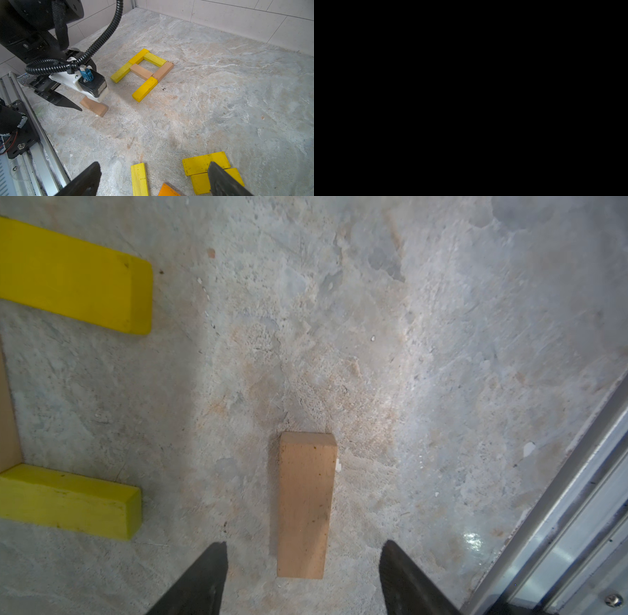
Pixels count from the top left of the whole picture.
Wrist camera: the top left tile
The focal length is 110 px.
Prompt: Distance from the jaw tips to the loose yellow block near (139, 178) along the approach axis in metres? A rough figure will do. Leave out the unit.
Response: 0.08

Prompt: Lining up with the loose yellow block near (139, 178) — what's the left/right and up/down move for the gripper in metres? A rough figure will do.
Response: 0.03 to the left and 0.14 down

